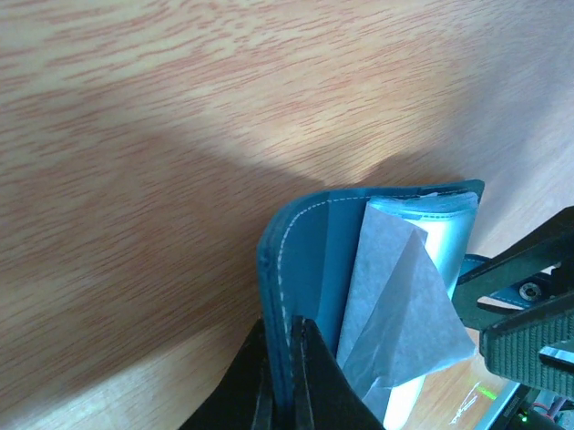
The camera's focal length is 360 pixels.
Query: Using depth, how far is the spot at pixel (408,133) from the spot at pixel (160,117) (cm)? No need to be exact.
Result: 9 centimeters.
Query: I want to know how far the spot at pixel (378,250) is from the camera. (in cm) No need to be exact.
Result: 12 centimeters.
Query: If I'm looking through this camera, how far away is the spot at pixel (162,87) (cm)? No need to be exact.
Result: 7 centimeters.
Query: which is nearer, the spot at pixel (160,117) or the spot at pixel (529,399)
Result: The spot at pixel (160,117).
